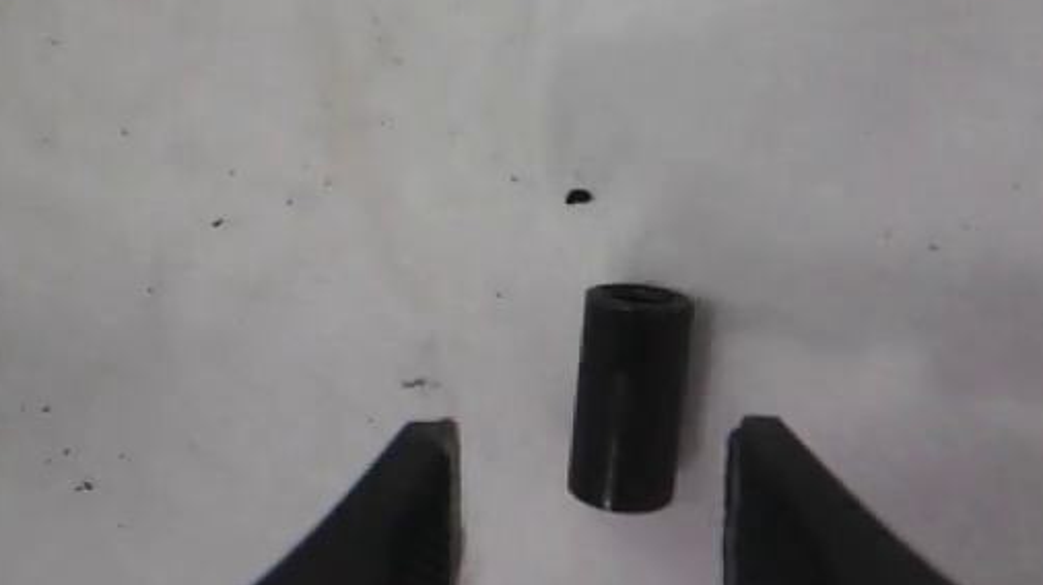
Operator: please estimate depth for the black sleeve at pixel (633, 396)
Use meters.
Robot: about 0.159 m
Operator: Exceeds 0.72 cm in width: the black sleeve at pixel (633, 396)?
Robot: yes
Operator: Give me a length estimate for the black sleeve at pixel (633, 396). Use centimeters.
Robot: about 3.7 cm
